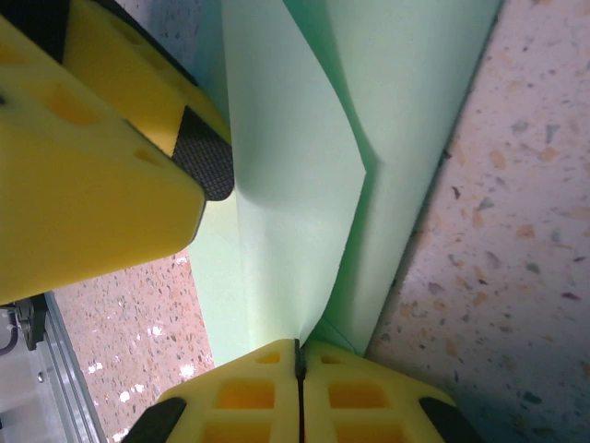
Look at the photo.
farther item, the point at (439,250) vs the point at (287,204): the point at (287,204)
the point at (218,304) z distance from camera: 12.3 centimeters
farther of the paper located at (295,185) and the point at (497,120): the paper located at (295,185)
